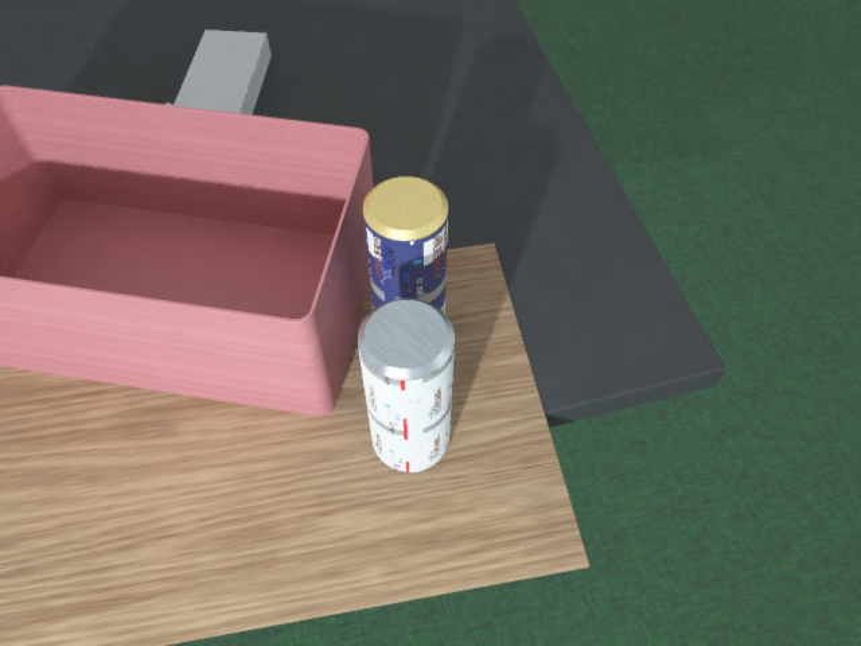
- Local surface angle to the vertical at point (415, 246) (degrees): 0
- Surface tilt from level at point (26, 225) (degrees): 90
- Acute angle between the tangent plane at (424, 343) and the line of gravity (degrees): 90
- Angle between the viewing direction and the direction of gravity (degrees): 34
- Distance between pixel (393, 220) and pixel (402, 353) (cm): 9.5
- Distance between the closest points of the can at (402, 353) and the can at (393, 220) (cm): 4.3
